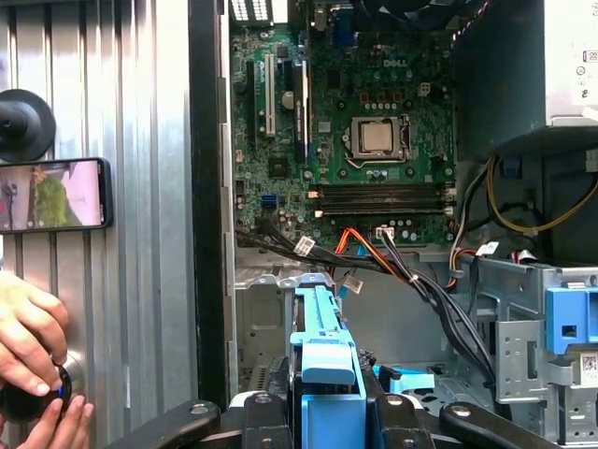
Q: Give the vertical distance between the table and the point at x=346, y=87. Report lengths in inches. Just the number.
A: 0.8
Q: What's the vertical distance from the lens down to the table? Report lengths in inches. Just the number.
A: 16.8
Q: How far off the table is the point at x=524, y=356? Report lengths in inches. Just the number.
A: 6.4
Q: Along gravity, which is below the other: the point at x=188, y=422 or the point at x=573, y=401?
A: point at x=573, y=401
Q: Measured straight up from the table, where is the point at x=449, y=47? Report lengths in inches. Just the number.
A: 0.8
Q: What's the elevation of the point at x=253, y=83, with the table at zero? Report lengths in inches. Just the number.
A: 0.9
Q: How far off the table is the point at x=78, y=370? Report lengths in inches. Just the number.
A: 0.0
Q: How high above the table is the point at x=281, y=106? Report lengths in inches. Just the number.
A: 0.8
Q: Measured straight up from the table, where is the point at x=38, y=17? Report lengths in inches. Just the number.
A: 0.0
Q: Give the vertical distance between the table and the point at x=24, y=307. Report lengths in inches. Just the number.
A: 1.6
